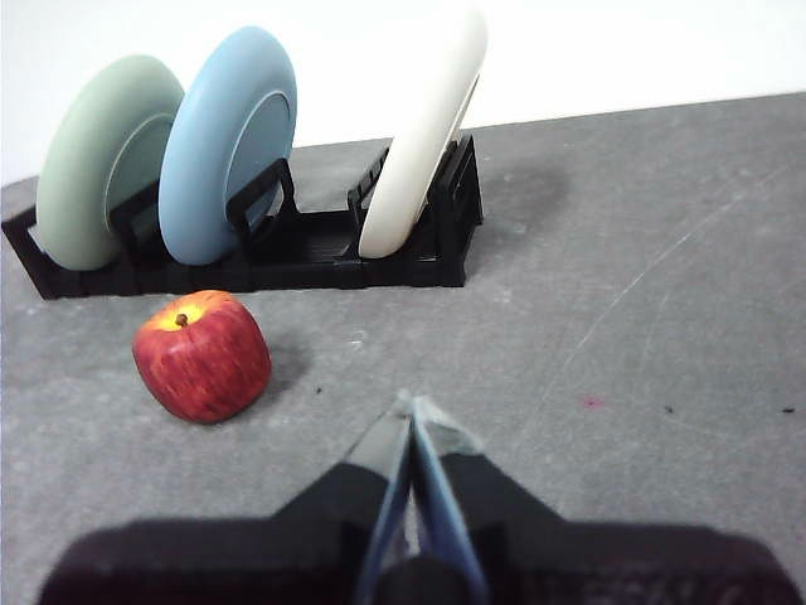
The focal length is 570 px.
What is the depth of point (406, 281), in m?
0.435
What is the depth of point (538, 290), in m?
0.398
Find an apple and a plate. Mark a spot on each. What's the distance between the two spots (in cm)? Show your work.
Apple: pixel (203, 359), depth: about 30.8 cm
Plate: pixel (236, 119), depth: about 39.3 cm
Difference across the image: about 15.7 cm
Depth difference = 39.3 - 30.8 = 8.5 cm
Straight-line distance = sqrt(difference across the image^2 + depth difference^2) = sqrt(15.7^2 + 8.5^2) = 17.9 cm
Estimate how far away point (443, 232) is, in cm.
40.8
